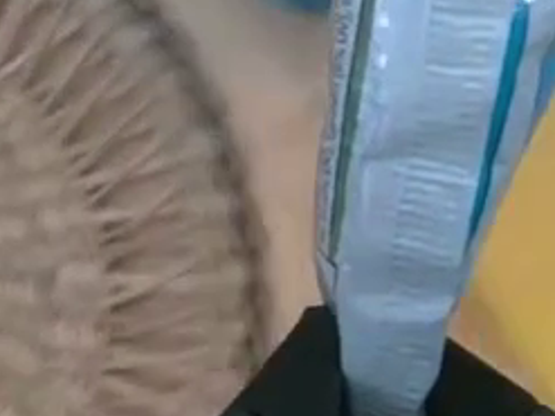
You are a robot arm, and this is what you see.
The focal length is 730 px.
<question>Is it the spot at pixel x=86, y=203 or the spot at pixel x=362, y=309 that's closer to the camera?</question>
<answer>Of the two, the spot at pixel x=86, y=203 and the spot at pixel x=362, y=309, the one nearest the camera is the spot at pixel x=362, y=309.</answer>
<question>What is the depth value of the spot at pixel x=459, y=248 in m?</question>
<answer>In this image, the depth of the spot at pixel x=459, y=248 is roughly 0.075 m.</answer>
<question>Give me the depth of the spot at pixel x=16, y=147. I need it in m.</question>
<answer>As far as I can tell, the spot at pixel x=16, y=147 is 0.290 m from the camera.</answer>
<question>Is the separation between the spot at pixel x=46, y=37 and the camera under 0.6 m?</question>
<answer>Yes.</answer>
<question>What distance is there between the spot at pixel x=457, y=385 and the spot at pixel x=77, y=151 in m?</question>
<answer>From the spot at pixel x=457, y=385 to the spot at pixel x=77, y=151 it is 0.235 m.</answer>
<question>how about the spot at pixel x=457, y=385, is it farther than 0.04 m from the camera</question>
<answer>Yes.</answer>
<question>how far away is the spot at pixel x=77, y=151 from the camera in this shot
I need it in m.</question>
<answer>In this image, the depth of the spot at pixel x=77, y=151 is roughly 0.288 m.</answer>
